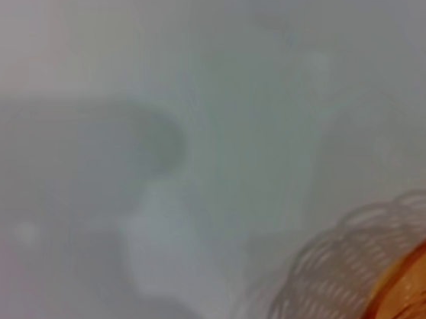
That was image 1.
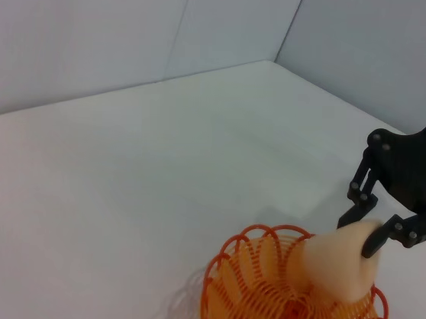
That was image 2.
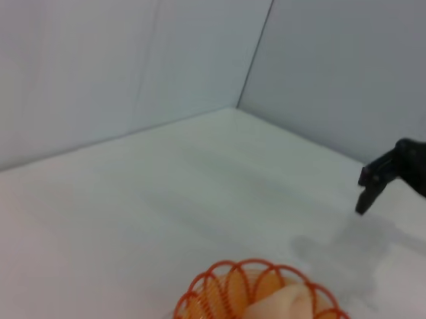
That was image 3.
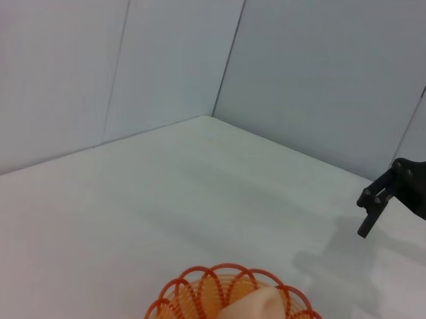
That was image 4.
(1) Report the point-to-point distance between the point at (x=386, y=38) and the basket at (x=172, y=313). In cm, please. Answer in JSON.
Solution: {"result_cm": 71.3}
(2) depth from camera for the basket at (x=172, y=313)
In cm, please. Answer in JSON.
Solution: {"result_cm": 35.6}
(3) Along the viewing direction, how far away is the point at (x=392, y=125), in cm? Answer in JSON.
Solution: {"result_cm": 90.7}
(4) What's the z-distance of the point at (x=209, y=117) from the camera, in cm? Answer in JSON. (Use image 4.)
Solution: {"result_cm": 101.5}
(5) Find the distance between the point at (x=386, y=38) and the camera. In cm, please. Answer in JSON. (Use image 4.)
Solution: {"result_cm": 87.3}
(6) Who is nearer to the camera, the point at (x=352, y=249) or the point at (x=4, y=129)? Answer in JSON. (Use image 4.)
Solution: {"result": "point at (x=4, y=129)"}
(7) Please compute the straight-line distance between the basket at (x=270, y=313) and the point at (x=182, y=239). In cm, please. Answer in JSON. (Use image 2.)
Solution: {"result_cm": 10.5}
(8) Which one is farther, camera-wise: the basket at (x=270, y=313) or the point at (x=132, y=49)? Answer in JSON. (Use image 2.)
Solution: {"result": "point at (x=132, y=49)"}
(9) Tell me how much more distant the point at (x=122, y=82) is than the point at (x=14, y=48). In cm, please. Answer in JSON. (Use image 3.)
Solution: {"result_cm": 17.6}
